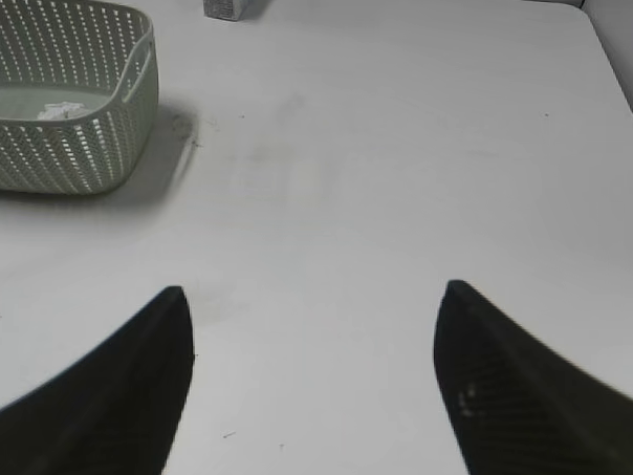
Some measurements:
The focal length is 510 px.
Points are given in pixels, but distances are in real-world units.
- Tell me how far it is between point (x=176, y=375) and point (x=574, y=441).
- 74 mm
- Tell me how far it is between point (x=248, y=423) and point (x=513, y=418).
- 247 mm
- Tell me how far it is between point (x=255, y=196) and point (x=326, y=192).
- 59 mm
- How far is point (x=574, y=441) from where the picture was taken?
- 64 mm
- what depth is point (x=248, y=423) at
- 305 mm
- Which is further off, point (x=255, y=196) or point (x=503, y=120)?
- Point (x=503, y=120)
